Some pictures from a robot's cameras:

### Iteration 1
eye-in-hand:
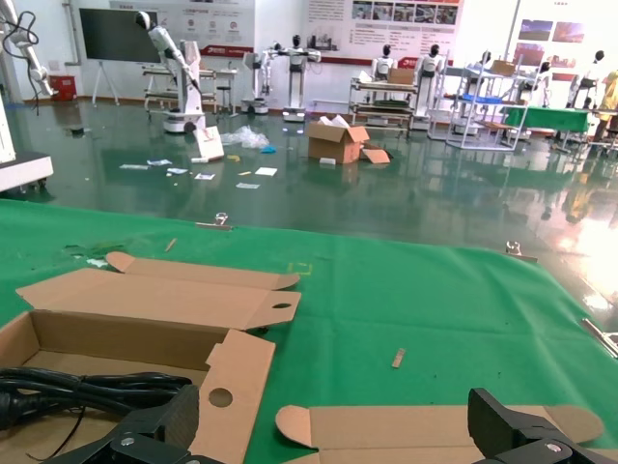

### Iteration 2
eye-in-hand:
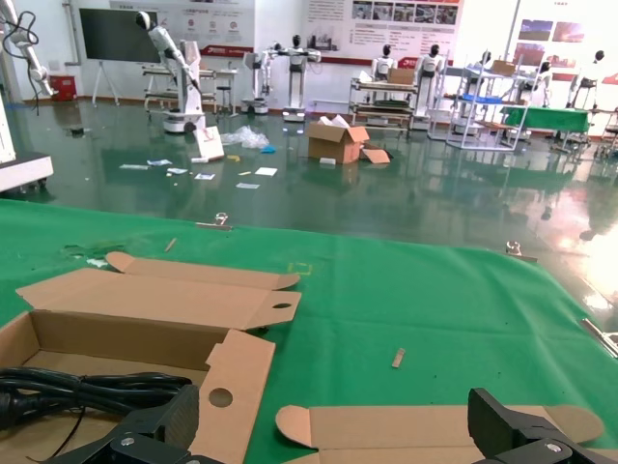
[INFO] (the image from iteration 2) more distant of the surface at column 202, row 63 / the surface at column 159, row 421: the surface at column 202, row 63
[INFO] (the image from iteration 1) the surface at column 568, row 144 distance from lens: 5.2 meters
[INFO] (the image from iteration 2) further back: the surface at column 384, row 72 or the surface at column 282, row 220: the surface at column 384, row 72
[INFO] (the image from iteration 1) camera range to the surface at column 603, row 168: 4.4 meters
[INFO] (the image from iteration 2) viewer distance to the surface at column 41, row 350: 0.4 meters
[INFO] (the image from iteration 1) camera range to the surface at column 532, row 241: 2.6 meters
